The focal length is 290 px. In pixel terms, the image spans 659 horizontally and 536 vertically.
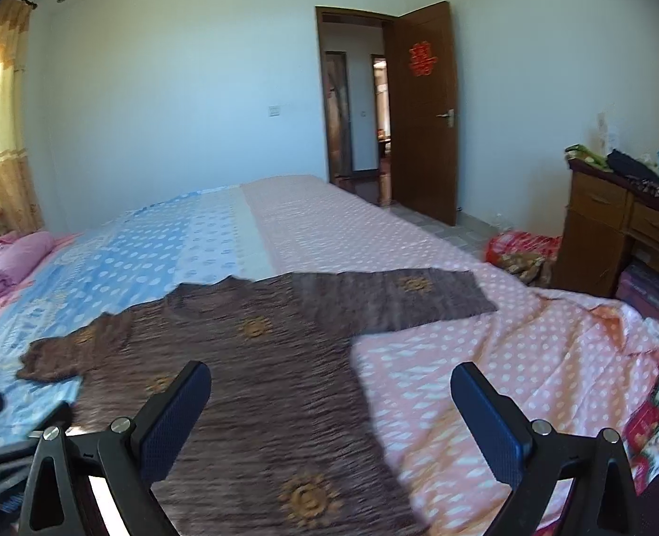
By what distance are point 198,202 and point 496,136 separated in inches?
75.08

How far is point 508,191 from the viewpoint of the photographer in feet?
5.554

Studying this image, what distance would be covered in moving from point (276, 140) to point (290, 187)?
3.863 ft

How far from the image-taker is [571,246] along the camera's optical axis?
0.915m

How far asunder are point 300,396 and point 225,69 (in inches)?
91.55

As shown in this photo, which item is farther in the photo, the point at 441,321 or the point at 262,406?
the point at 441,321

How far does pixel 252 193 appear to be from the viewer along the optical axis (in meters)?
1.157

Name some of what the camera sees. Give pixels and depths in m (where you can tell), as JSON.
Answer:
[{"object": "wooden desk", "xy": [619, 234]}, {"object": "open brown door", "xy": [421, 111], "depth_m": 2.128}]

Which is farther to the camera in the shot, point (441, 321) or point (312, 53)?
point (312, 53)

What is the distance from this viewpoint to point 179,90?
166.1cm

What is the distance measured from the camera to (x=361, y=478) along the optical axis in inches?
7.39

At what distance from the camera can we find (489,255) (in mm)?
1559

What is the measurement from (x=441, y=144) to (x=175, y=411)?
2437 millimetres

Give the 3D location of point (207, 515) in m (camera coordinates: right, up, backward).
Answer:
(-0.106, -0.211, -0.163)

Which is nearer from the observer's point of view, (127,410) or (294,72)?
(127,410)

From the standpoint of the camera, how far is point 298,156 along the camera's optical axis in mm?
2235

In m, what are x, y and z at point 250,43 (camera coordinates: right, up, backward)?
(-0.607, 1.758, -1.694)

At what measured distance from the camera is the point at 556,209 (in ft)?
4.451
